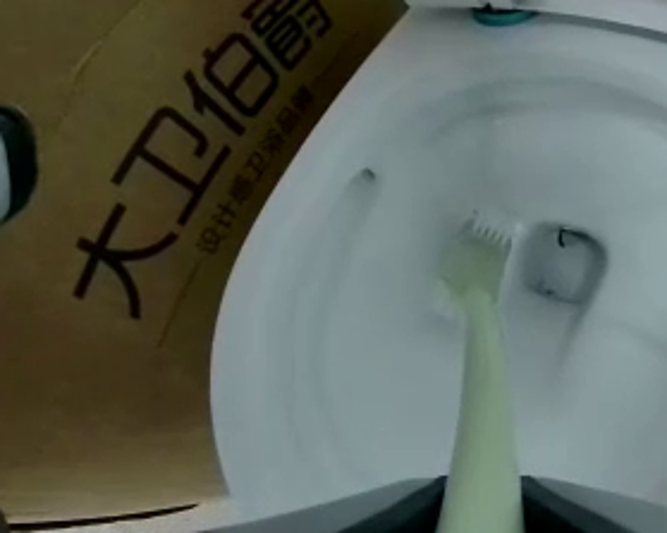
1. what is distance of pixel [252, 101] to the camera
35.4 centimetres
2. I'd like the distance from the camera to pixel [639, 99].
17.9 centimetres
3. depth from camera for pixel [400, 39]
28.6 centimetres
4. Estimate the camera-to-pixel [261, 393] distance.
22.9 centimetres
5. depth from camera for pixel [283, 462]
20.8 centimetres
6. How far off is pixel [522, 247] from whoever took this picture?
35.9 centimetres
